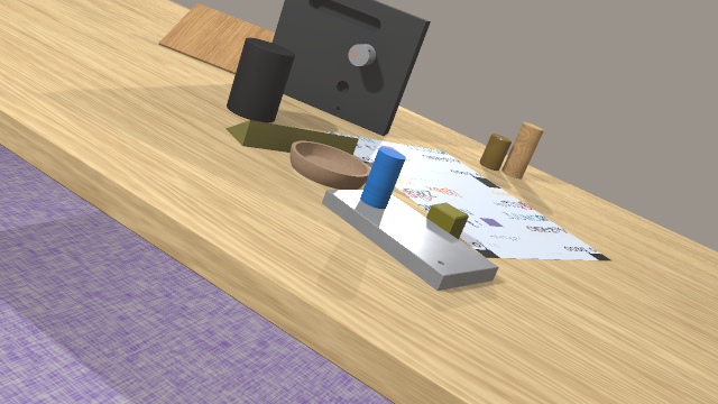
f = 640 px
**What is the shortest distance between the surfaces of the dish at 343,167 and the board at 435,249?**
2.0 centimeters

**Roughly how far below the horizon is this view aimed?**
19°

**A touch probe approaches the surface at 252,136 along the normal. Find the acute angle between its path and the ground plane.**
0°

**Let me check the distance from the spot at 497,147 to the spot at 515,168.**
4.2 centimeters

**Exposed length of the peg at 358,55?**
3.5 centimeters

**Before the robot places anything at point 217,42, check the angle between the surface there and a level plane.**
30°

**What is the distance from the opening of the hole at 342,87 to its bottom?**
1.1 centimeters

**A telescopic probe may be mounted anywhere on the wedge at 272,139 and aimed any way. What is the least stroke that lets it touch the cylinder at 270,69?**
4.0 centimeters

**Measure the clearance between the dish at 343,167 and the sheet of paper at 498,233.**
4.2 centimeters

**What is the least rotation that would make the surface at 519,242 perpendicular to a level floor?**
90°

